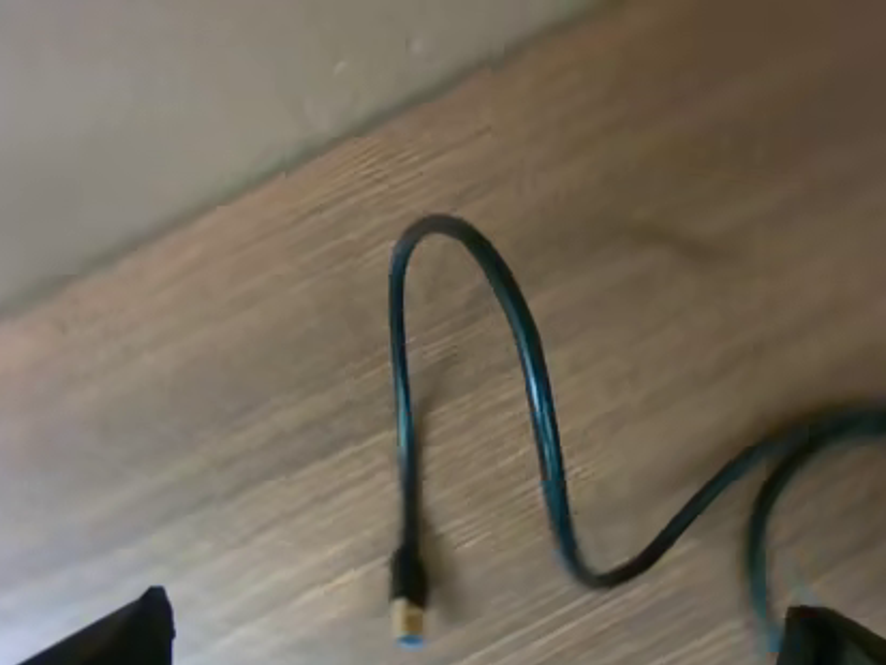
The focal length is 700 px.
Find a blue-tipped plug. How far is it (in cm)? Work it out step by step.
Location: (408, 569)
Edges: (409, 545), (409, 648)
Size in the image = 648 - 545 = 103 px
True size ~ 3.6 cm
Depth = focal length * true size / size in the image = 700 * 3.6 / 103 = 24.5 cm
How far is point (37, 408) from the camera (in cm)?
29.5
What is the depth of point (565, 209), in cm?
29.6
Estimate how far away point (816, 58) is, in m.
0.306
